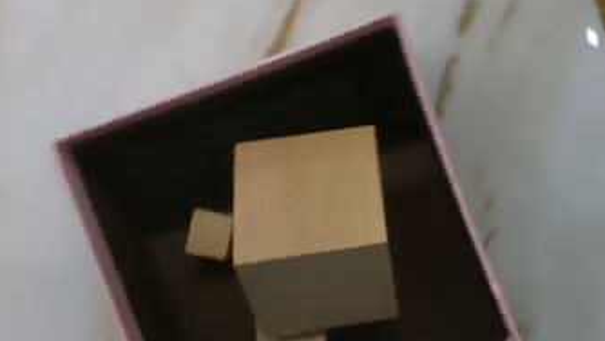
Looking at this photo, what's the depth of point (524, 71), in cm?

I'd say 38.1 centimetres.

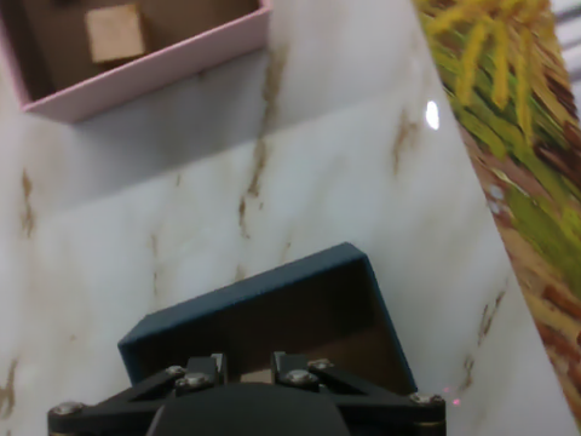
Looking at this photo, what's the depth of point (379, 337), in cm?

I'd say 37.2 centimetres.

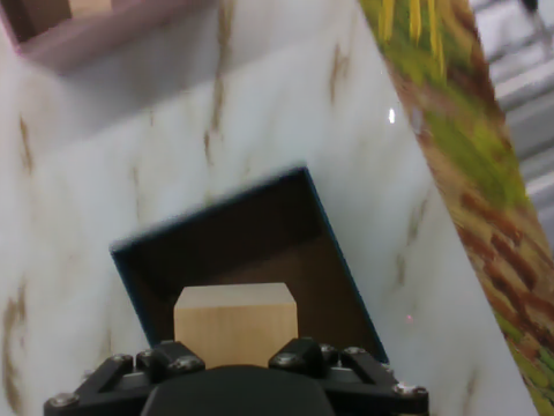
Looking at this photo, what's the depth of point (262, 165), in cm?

I'd say 41.9 centimetres.

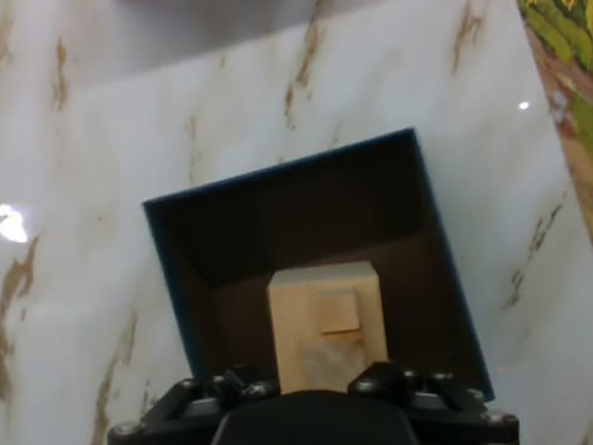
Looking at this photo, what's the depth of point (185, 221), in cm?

I'd say 35.2 centimetres.

